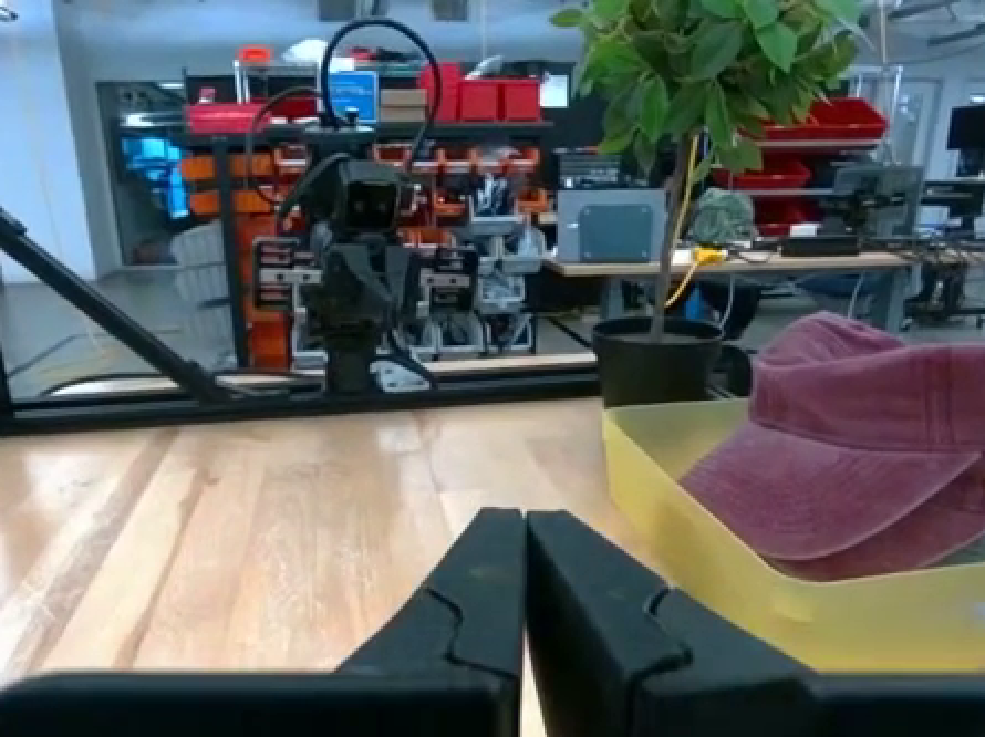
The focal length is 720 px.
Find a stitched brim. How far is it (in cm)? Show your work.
Location: (804, 494)
Edges: (816, 558), (832, 446)
Span in the image = √((832 - 816)² + (558 - 446)²) = 113 px
Physical span ≈ 6.2 cm
Depth = focal length × physical span / span in the image = 720 × 6.2 / 113 = 39.5 cm
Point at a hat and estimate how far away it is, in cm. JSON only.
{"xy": [882, 412], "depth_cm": 37.6}
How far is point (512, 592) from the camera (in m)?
0.074
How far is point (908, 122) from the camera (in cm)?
459.8
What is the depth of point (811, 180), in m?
3.424
